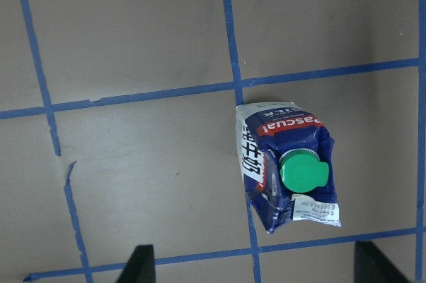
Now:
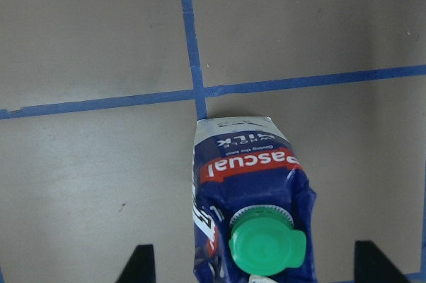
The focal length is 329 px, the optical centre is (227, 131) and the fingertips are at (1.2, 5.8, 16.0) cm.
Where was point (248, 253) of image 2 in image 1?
[292, 177]
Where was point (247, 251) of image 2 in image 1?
[292, 176]
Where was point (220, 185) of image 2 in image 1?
[272, 137]
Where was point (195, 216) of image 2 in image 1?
[245, 169]
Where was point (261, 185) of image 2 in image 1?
[299, 136]
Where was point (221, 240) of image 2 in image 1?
[275, 169]
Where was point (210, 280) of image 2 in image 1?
[265, 202]
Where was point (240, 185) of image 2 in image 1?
[285, 137]
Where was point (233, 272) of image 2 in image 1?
[283, 191]
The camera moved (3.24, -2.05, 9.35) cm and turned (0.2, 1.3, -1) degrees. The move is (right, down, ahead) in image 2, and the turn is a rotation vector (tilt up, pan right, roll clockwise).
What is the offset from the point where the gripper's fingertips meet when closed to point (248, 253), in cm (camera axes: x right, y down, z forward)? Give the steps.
Match in image 1: (292, 177)
Lens distortion: small
With the camera's turn undone = (292, 177) rotated by (-0.2, -1.3, 1) degrees = (283, 179)
Parallax in y = 179 - 253 = -74 px
Pixels from centre = 179 - 131 = 48 px
Depth = (focal length × move down - pixels from centre × move ahead) / parallax = (329 × (-2.05) - 48 × 9.35) / (-74) = (-674.45 - 448.8) / (-74) = -1123.25 / (-74) = 15.2 cm
Right of the camera = (x - centre x) × depth / focal length = (248 - 227) × 15.2 / 329 = 1.0 cm
Down from the camera = (y - centre y) × depth / focal length = (253 - 131) × 15.2 / 329 = 5.6 cm
From the fingertips = (right, down, depth) - fingertips = (1.0, 5.6, 15.2) - (1.2, 5.8, 16.0) = (-0.2, -0.2, -0.8) cm
Between the fingers? yes
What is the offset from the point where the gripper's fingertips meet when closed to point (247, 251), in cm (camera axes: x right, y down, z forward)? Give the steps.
Match in image 1: (292, 176)
Lens distortion: small
With the camera's turn undone = (292, 176) rotated by (-0.2, -1.3, 1) degrees = (284, 178)
Parallax in y = 178 - 251 = -73 px
Pixels from centre = 178 - 131 = 47 px
Depth = (focal length × move down - pixels from centre × move ahead) / parallax = (329 × (-2.05) - 47 × 9.35) / (-73) = (-674.45 - 439.45) / (-73) = -1113.9 / (-73) = 15.3 cm
Right of the camera = (x - centre x) × depth / focal length = (247 - 227) × 15.3 / 329 = 0.9 cm
Down from the camera = (y - centre y) × depth / focal length = (251 - 131) × 15.3 / 329 = 5.6 cm
From the fingertips = (right, down, depth) - fingertips = (0.9, 5.6, 15.3) - (1.2, 5.8, 16.0) = (-0.3, -0.2, -0.7) cm
Between the fingers? yes
